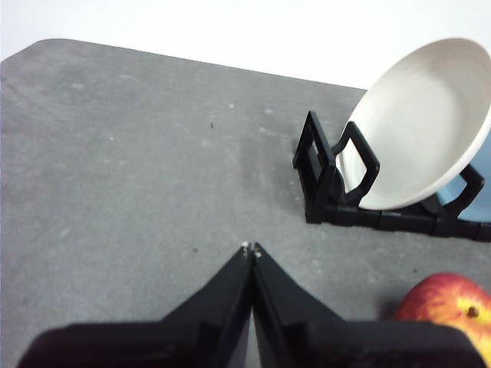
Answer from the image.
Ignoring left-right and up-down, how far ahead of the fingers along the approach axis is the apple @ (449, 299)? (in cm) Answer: 7.6
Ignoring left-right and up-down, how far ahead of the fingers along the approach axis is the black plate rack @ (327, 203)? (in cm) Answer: 24.0
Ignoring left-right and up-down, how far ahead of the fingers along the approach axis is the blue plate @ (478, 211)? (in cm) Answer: 24.9
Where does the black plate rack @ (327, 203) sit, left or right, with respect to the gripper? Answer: right
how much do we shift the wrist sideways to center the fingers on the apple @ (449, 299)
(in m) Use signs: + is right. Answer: 0.131
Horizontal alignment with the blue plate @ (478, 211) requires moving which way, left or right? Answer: right
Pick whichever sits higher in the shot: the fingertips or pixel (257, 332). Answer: the fingertips
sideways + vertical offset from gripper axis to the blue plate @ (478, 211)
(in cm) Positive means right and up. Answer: 25.9, -9.7
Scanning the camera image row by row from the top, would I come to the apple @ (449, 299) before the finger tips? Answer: no
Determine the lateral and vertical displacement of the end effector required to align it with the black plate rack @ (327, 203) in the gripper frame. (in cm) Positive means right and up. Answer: 8.5, -8.4
